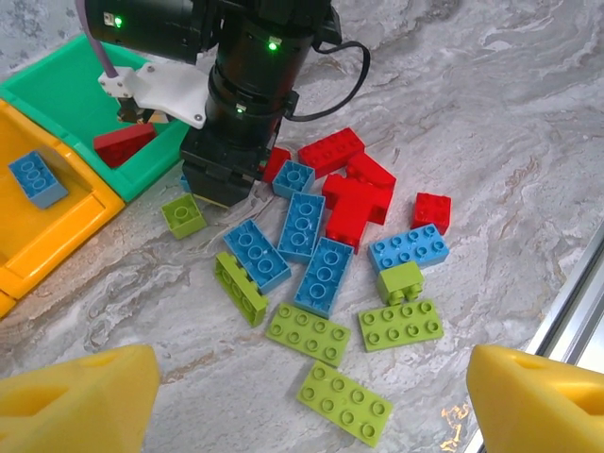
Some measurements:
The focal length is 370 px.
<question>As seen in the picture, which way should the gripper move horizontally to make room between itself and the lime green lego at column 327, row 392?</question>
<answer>left</answer>
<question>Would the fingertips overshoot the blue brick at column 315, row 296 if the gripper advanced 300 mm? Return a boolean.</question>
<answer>true</answer>
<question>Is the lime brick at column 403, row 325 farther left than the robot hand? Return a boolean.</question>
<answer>false</answer>
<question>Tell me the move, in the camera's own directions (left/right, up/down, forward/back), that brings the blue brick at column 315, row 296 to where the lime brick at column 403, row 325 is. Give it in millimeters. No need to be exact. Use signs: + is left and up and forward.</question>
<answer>[-71, -21, -12]</answer>
